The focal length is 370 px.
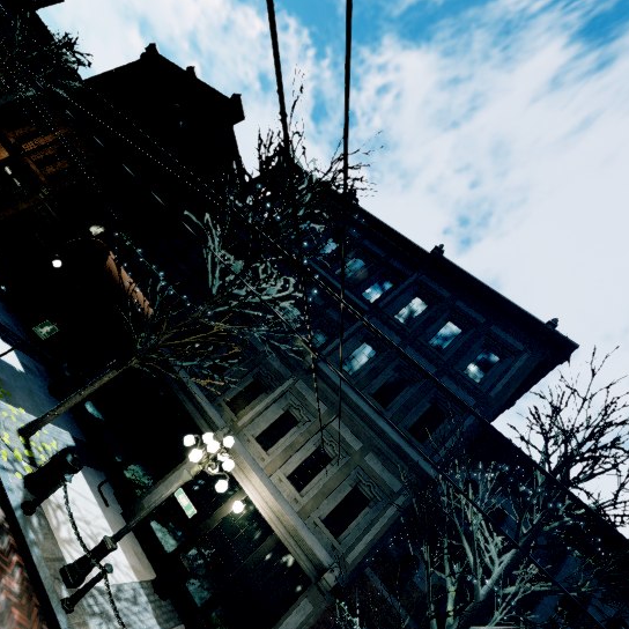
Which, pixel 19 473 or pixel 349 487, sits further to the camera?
pixel 349 487

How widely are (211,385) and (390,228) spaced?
32.6 ft

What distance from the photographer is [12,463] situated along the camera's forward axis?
26.3 ft

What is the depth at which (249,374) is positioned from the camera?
538 inches

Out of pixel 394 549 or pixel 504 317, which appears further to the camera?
pixel 504 317

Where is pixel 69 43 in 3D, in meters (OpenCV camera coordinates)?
(-13.14, -14.62, 20.36)

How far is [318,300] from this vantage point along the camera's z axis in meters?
15.1

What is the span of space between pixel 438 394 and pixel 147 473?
9803 mm

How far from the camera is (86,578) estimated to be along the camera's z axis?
7449 millimetres

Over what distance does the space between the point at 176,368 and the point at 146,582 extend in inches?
248

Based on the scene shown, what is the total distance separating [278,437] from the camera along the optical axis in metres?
12.0

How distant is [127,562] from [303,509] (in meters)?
4.54

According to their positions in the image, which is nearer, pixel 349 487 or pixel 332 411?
pixel 349 487

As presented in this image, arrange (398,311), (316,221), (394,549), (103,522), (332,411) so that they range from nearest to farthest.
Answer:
1. (103,522)
2. (394,549)
3. (332,411)
4. (398,311)
5. (316,221)

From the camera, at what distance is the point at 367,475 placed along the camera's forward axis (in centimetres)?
1126

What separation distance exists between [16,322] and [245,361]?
9316mm

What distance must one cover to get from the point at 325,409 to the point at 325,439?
0.98 meters

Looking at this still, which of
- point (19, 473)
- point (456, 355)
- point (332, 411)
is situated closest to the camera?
point (19, 473)

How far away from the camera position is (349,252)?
16.6 m

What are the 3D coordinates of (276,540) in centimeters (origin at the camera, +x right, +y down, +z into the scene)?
(-103, 633, 1041)

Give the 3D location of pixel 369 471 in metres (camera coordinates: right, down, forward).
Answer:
(1.68, 4.74, 11.14)

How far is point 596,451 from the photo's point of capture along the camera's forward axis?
6421 mm

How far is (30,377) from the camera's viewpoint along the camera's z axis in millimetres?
12215
